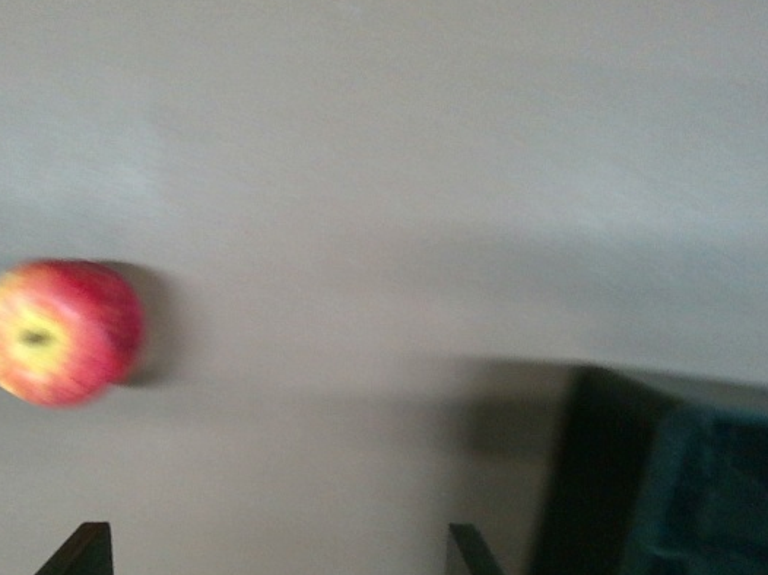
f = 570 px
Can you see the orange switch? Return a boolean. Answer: false
